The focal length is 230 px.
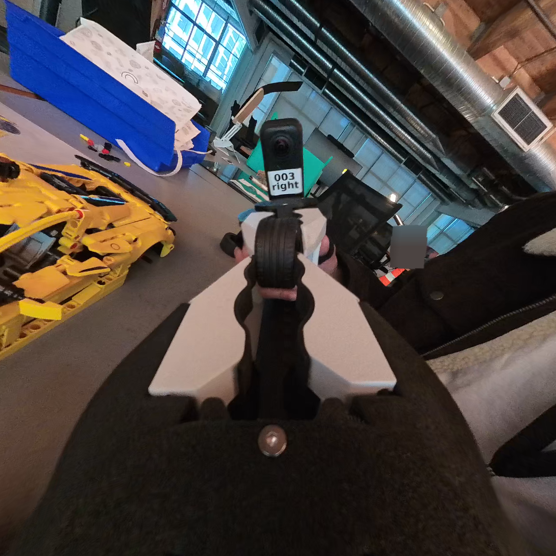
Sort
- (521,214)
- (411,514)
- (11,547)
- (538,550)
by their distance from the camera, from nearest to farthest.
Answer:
(411,514) → (11,547) → (538,550) → (521,214)

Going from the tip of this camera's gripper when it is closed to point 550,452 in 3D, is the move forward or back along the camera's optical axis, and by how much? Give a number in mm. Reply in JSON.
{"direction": "forward", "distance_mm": 41}

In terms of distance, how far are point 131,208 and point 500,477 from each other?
42.7cm

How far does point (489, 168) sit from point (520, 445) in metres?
6.63

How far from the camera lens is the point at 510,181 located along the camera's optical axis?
4662 mm

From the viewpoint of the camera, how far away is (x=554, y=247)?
0.25 m

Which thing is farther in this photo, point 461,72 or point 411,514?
point 461,72

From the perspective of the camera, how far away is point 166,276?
0.840 feet

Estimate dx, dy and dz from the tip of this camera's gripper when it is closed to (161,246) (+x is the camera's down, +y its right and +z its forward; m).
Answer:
(-0.022, -0.136, 0.119)

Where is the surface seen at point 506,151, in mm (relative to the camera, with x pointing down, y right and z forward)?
(-1694, 3060, 3126)

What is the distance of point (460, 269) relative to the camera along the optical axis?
330 millimetres

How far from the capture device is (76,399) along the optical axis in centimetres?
13.4

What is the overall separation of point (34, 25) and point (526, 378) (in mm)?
799

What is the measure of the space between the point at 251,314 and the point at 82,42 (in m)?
0.60

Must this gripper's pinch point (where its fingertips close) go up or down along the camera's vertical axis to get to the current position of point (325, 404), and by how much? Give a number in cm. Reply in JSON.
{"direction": "down", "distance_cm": 4.7}

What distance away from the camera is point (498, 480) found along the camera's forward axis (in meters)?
0.22

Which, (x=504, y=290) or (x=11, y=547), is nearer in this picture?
(x=11, y=547)

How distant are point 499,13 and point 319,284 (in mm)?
4701

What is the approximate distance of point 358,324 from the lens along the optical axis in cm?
8.4

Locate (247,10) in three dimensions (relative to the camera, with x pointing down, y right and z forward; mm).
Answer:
(-5458, -629, 4755)

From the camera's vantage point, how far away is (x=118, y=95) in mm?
400

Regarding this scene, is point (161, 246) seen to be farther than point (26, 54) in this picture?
No

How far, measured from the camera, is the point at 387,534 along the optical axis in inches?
1.51

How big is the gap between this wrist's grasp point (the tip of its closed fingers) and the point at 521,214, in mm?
372

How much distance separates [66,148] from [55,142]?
0.043ft

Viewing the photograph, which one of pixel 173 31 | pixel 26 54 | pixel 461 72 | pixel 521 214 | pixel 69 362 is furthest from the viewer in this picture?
pixel 173 31

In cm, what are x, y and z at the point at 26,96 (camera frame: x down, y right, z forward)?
(-30.0, -41.6, 38.6)
